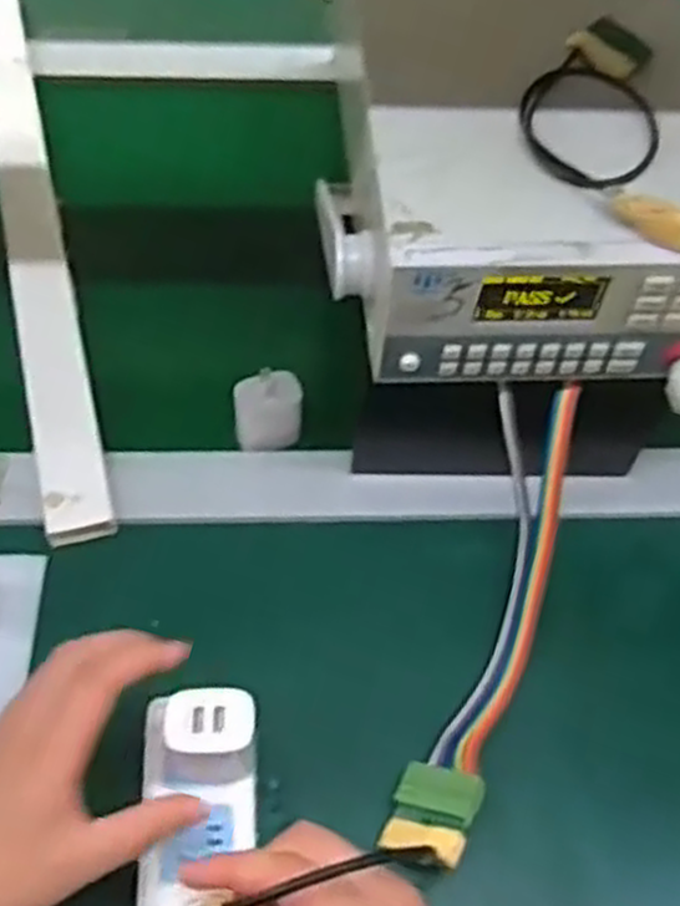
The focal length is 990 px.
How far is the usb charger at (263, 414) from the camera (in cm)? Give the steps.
Edges: (267, 368), (267, 451)
Actual span ≈ 5.4 cm
Span in pixels = 451 - 368 = 83 px
Distance = focal length · actual span / span in pixels = 990 · 5.4 / 83 = 64.4 cm
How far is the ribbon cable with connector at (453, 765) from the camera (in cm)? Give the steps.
Edges: (578, 383), (412, 849)
Actual span ≈ 26.8 cm
Span in pixels = √((578 - 412)² + (849 - 383)²) = 495 px
Distance = focal length · actual span / span in pixels = 990 · 26.8 / 495 = 53.6 cm
